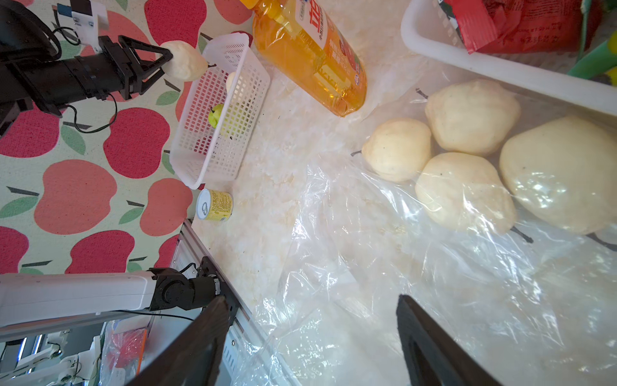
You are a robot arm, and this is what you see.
1. How much farther forward along the gripper's axis is the red snack packet at pixel (502, 26) than the fingertips? In cm, please. Just the number.
13.6
2. If I want the jaws centered on the red snack packet at pixel (502, 26) vertically in the wrist view, how far up or down do I go? In cm, please.
up 11.6
3. how far left-right is the red snack packet at pixel (502, 26) relative to the hand
In cm, please.
right 14.5
